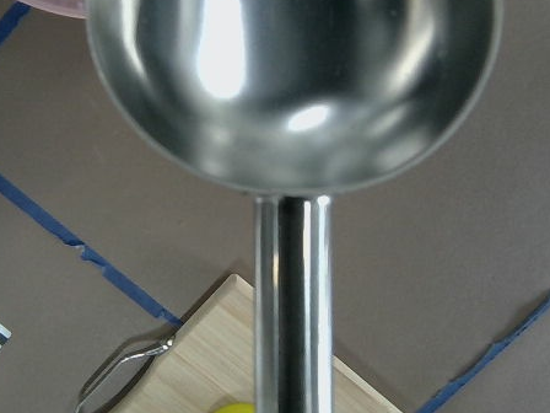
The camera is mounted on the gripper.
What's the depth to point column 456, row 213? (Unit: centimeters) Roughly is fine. 40 centimeters.
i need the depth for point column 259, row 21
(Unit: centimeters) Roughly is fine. 12 centimeters.
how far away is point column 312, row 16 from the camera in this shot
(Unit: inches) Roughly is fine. 5 inches.
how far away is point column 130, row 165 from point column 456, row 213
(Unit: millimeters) 221 millimeters.
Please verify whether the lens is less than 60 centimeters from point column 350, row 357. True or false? True.
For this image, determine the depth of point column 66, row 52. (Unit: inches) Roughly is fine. 14 inches.
